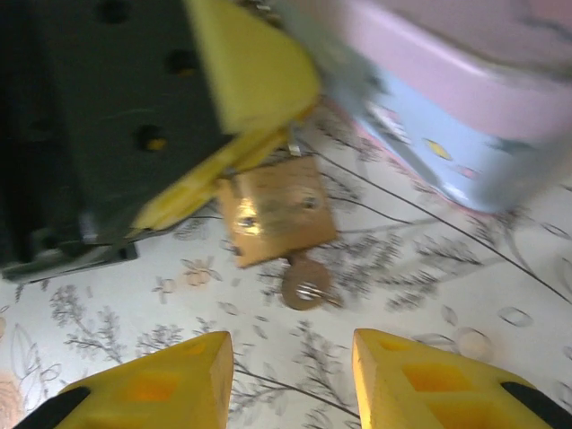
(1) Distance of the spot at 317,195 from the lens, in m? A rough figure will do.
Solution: approximately 0.10 m
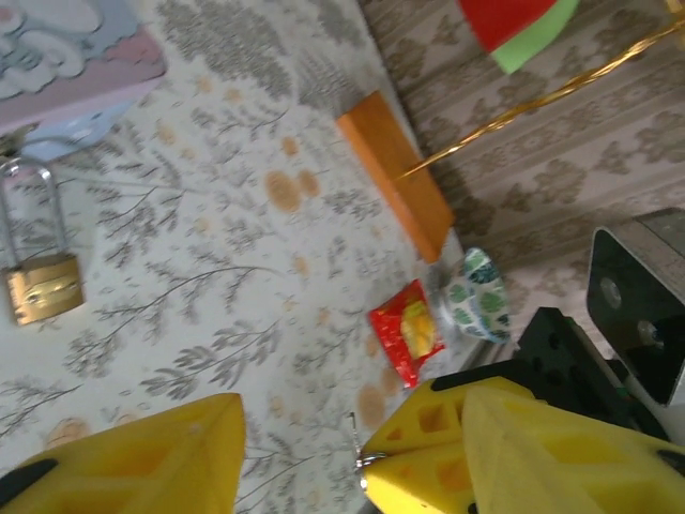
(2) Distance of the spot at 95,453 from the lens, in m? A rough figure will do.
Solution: approximately 0.07 m
